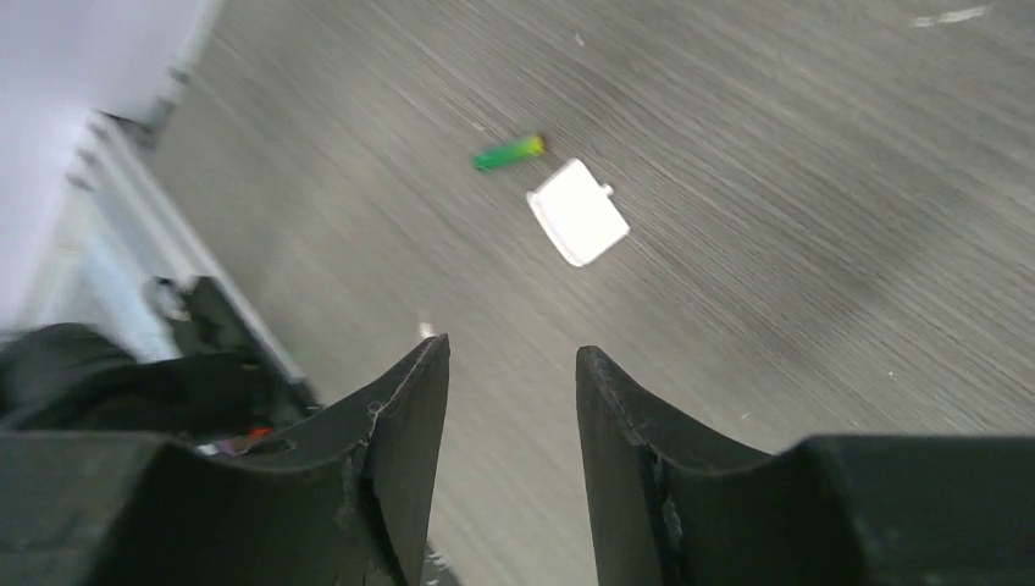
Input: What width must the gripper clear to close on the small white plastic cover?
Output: 1.6 inches.
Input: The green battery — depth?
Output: 11.3 inches.
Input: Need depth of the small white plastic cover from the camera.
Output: 11.0 inches.
